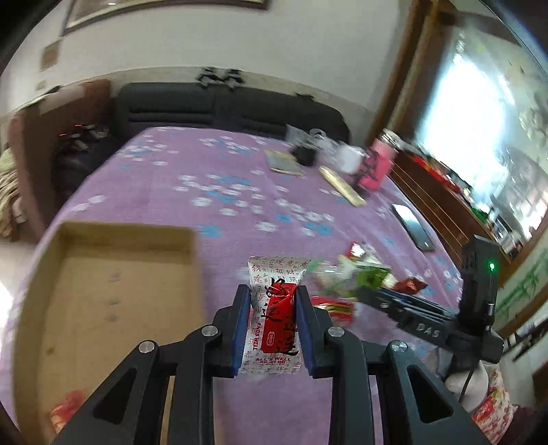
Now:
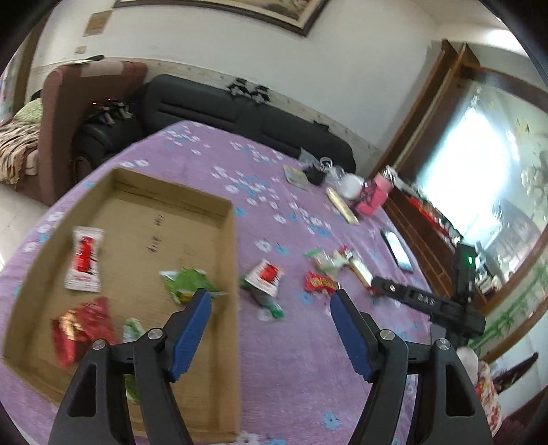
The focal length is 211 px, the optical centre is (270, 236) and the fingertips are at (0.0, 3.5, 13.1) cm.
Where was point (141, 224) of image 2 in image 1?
[99, 283]
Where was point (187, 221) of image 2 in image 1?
[147, 266]
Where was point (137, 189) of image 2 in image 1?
[91, 239]
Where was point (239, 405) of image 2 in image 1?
out of view
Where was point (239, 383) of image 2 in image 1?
out of view
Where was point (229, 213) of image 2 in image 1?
[192, 244]
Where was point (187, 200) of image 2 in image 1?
[144, 239]
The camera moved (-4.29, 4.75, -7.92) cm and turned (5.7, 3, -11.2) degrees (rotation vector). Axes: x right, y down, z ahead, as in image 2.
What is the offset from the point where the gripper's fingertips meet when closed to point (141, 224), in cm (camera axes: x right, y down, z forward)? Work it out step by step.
In image 1: (99, 283)
Lens distortion: too large to triangulate
Depth ≈ 24.0 cm
Right of the camera ≈ -17.1 cm
Down from the camera ≈ -1.5 cm
From the fingertips = (right, down, depth) - fingertips = (-17.1, -1.5, 24.0) - (0.0, 3.5, 13.1) = (-17.1, -5.0, 10.9) cm
Would closing now pinch that exact spot? no
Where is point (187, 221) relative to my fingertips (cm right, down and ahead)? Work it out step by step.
In image 1: (147, 266)
Lens distortion: too large to triangulate
Depth ≈ 28.6 cm
Right of the camera ≈ -12.0 cm
Down from the camera ≈ -2.0 cm
From the fingertips = (right, down, depth) - fingertips = (-12.0, -2.0, 28.6) - (0.0, 3.5, 13.1) = (-12.0, -5.5, 15.5) cm
Would closing now pinch that exact spot? no
